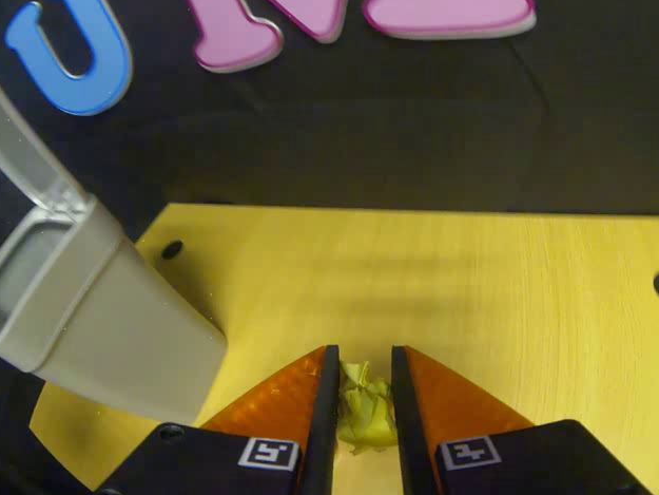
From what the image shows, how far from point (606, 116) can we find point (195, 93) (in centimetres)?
55.0

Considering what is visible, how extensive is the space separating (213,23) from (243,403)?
0.421m

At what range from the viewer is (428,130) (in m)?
0.404

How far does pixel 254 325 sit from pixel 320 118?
1.070 ft

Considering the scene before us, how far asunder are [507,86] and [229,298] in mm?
483

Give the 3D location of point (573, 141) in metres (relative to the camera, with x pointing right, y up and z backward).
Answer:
(0.316, 0.148, -0.337)

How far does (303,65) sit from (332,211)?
245mm

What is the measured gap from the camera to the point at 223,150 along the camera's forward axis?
500 mm

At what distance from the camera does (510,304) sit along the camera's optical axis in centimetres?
33.3

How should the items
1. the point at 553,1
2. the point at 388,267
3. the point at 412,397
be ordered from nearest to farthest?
1. the point at 412,397
2. the point at 553,1
3. the point at 388,267

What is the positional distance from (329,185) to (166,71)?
32.0 cm

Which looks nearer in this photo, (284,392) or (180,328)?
(284,392)

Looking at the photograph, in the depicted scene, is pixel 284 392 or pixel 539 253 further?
pixel 539 253

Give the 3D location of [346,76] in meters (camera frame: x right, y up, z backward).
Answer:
(0.018, 0.233, -0.362)

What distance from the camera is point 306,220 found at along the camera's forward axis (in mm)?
516

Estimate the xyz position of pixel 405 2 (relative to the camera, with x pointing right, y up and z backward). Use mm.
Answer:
(73, 278, -251)

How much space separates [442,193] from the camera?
492 millimetres

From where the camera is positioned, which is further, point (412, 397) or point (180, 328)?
point (180, 328)

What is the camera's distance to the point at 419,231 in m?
0.438

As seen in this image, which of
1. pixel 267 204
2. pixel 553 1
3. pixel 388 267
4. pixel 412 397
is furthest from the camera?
pixel 267 204

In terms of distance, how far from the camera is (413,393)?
110mm

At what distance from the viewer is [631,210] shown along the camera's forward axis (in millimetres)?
384

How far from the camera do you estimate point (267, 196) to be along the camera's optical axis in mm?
587
